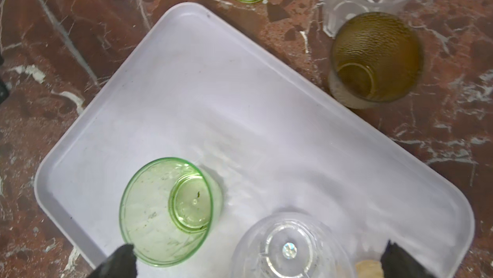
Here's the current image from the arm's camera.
Input: Still short of the tray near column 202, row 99 after the jaws advance 400 millimeters straight ahead?
Output: no
Input: does the tool need to go right to center on the tray
Output: no
